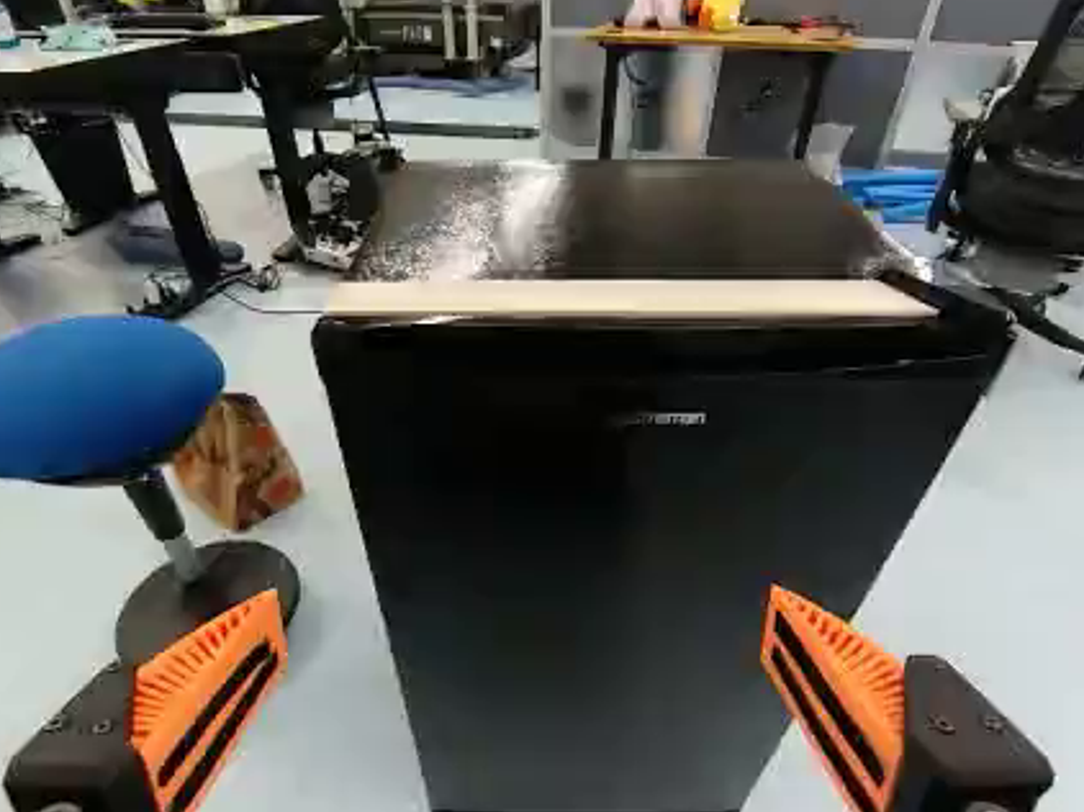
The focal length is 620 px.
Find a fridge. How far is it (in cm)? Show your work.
Position in the image: (635, 525)
Endpoints: (350, 488), (928, 488)
Apparent size = 928 - 350 = 578 px
Physical size ≈ 45.0 cm
Distance from the camera = focal length * physical size / apparent size = 620 * 45.0 / 578 = 48.3 cm
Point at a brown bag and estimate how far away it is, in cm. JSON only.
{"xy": [235, 461], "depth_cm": 124.9}
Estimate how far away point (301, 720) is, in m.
1.02
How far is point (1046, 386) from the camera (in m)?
1.75
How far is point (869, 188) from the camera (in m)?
2.73
